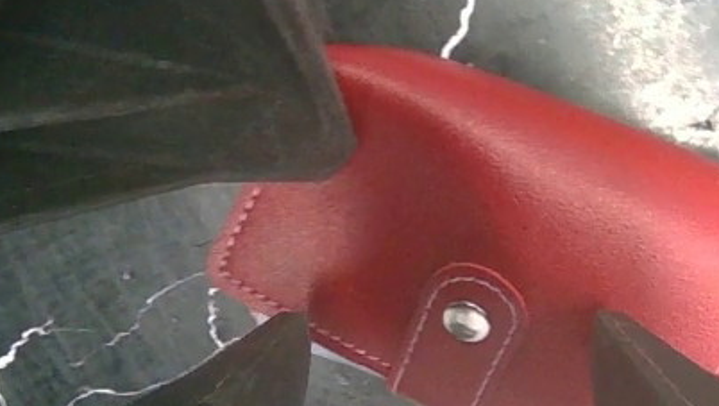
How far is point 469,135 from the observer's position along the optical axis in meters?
0.145

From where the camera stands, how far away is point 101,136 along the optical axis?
11.8 centimetres

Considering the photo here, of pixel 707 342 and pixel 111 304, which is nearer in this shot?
pixel 707 342

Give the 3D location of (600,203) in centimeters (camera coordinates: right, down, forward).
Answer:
(4.5, 0.0, 14.1)

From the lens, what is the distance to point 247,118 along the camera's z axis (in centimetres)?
12.7

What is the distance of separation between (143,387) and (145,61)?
0.400 feet

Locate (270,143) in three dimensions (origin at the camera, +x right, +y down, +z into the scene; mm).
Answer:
(-14, -10, 135)

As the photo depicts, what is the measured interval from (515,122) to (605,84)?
0.034 m

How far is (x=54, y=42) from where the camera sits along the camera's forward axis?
9.9cm

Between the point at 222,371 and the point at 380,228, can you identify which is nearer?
the point at 222,371

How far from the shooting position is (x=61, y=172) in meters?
0.116

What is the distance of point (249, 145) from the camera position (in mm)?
133

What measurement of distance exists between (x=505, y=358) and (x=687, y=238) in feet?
0.138

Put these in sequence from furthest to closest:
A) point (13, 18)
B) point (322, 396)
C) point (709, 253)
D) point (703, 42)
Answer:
point (322, 396) → point (703, 42) → point (709, 253) → point (13, 18)

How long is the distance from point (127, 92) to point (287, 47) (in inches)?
0.89

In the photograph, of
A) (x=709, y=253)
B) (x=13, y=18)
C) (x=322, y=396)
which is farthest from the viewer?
(x=322, y=396)

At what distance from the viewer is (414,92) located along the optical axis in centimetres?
14.6

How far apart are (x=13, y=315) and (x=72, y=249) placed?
0.026m

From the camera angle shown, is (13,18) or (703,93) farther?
(703,93)

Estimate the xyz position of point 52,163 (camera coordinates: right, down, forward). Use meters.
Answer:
(-0.042, -0.005, 0.115)

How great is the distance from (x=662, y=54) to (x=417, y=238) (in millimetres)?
68

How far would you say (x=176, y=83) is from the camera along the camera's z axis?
111 mm

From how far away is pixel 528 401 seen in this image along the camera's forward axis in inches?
5.98
